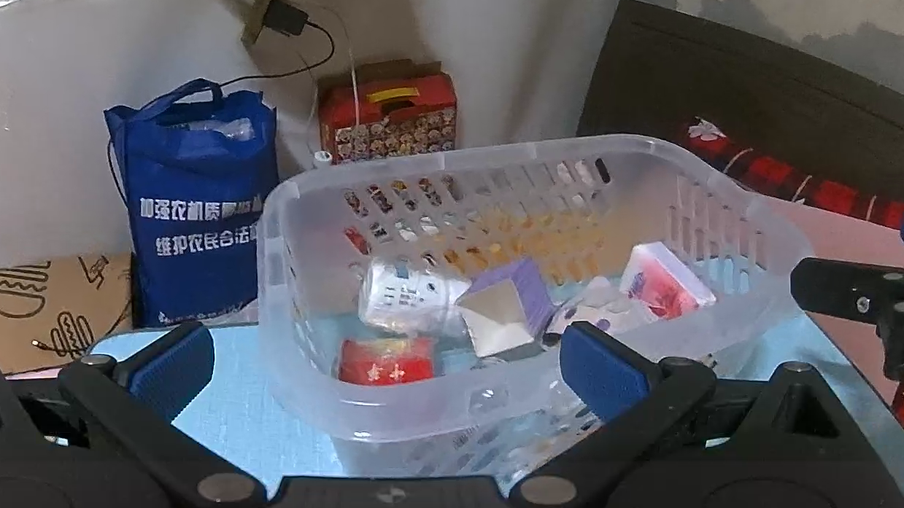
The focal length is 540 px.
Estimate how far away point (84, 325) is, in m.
0.777
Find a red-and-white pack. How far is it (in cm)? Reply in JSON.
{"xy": [663, 288], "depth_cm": 32.2}
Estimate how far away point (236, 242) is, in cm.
82.2
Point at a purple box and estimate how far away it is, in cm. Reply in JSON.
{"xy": [515, 303], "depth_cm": 30.5}
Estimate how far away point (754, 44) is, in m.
0.857
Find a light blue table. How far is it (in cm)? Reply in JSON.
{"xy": [254, 422], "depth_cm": 31.6}
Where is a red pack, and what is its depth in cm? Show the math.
Location: (386, 358)
Edge pixels: (339, 363), (433, 361)
Size in the image = √((433 - 339)² + (363 - 361)²) = 94 px
True size ≈ 5.7 cm
Depth = focal length × true size / size in the image = 540 × 5.7 / 94 = 32.7 cm
